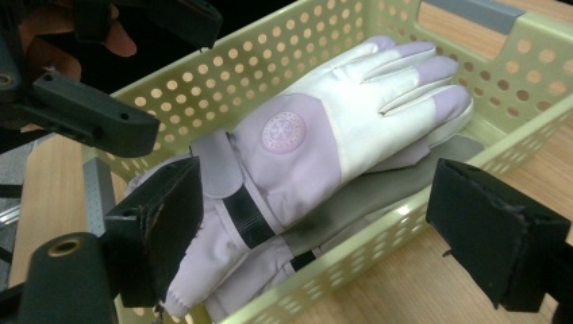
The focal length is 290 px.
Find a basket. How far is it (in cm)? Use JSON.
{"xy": [206, 91], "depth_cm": 27.0}
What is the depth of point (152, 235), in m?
0.065
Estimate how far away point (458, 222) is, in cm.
8.0
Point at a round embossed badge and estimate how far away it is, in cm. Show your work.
Position in the image: (283, 134)
Opposite edges: (262, 132), (304, 132)
Size in the image = 304 - 262 = 42 px
Actual size ≈ 2.8 cm
Distance = focal length * actual size / size in the image = 290 * 2.8 / 42 = 19.3 cm
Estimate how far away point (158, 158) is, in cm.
28.2
